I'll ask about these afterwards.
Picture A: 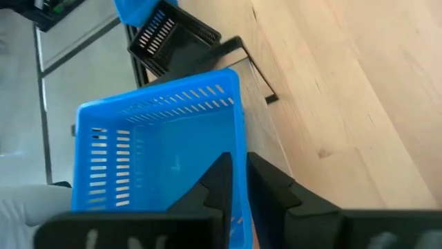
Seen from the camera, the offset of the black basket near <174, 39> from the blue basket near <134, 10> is 0.082 m to the right, 0.063 m down and 0.012 m back.
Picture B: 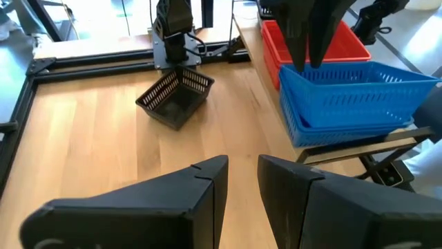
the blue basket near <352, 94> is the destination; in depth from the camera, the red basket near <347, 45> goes closer
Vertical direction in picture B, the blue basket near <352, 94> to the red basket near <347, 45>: up.
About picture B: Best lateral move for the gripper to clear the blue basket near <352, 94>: left.
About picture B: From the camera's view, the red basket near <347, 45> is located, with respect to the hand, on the right.
